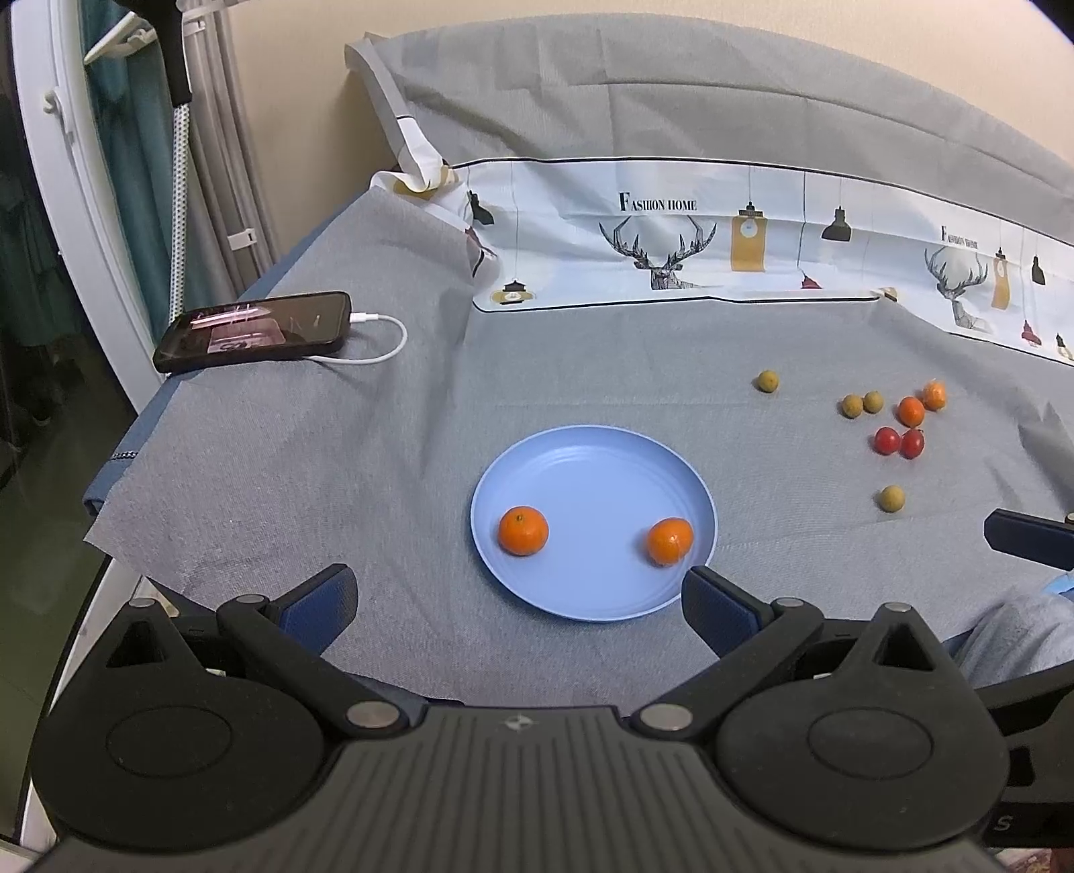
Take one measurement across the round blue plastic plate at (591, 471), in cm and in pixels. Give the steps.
Physical span ≈ 20.1 cm
Edge pixels: (470, 524), (717, 524)
Span in pixels = 717 - 470 = 247 px
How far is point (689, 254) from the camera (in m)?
0.74
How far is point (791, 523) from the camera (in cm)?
40.9
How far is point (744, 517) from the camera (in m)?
0.42
